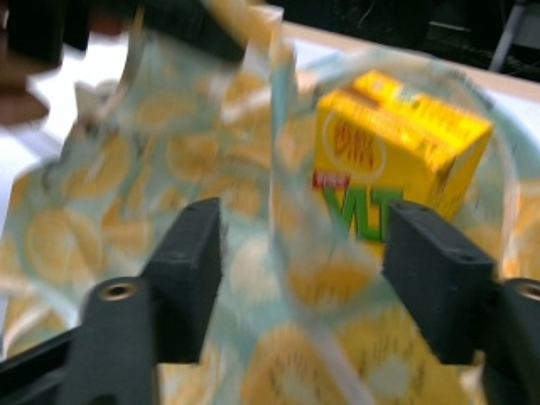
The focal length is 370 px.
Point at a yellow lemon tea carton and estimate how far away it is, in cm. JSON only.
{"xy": [400, 144], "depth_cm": 14.0}
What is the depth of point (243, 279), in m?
0.171
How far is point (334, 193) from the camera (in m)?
0.182
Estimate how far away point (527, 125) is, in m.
0.330
